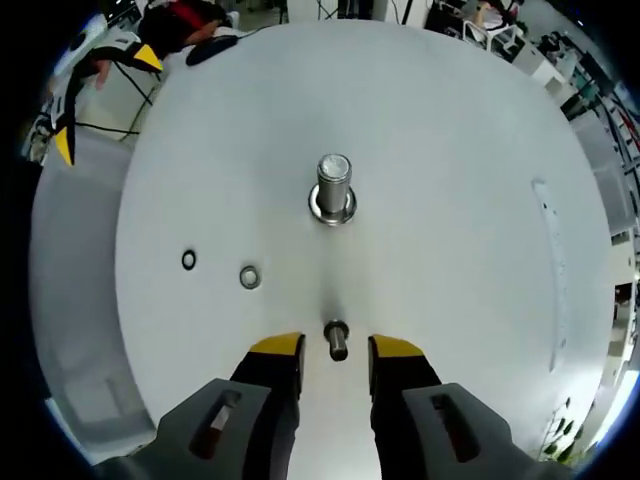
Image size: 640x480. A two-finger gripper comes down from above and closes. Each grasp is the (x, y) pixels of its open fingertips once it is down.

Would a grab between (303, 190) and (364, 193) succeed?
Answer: Yes

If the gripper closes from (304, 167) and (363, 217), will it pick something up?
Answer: Yes

